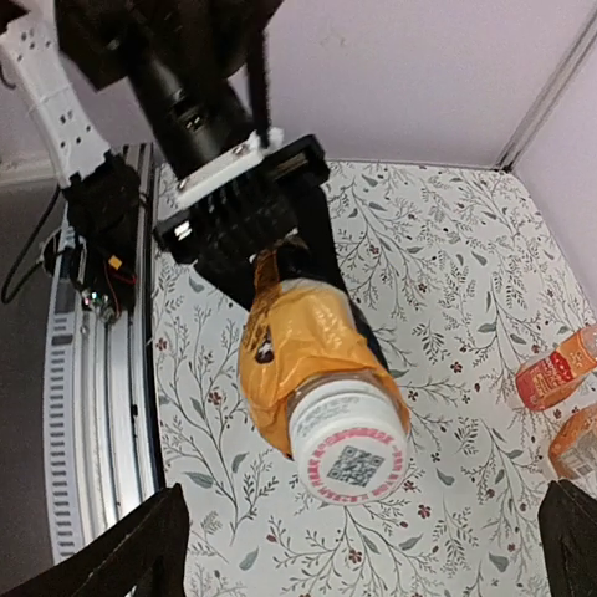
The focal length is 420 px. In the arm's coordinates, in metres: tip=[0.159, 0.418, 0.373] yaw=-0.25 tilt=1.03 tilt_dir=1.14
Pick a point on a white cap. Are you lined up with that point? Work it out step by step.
White cap: pixel (347, 429)
Going straight down, the gripper lands at: (265, 529)
Offset right in the picture ≈ -0.006 m (as if seen from straight overhead; perspective puts the point's pixel right of the landing spot)
Offset up in the picture ≈ 0.019 m
Picture right, in the arm's axes = (cos(yaw), sin(yaw)) = (cos(-0.25), sin(-0.25)) = (0.969, -0.247)
Picture up, in the arm's axes = (-sin(yaw), cos(yaw)) = (0.247, 0.969)
Move = offset right × picture right + offset up × picture up = -0.006 × (0.969, -0.247) + 0.019 × (0.247, 0.969) = (-0.001, 0.020) m
Target = tip + move = (0.159, 0.418) + (-0.001, 0.020) = (0.158, 0.438) m
Length of the move = √((-0.001)² + 0.020²) = 0.02002 m
Lined up (within 0.02 m)? 0.02002 ≥ 0.02, so no
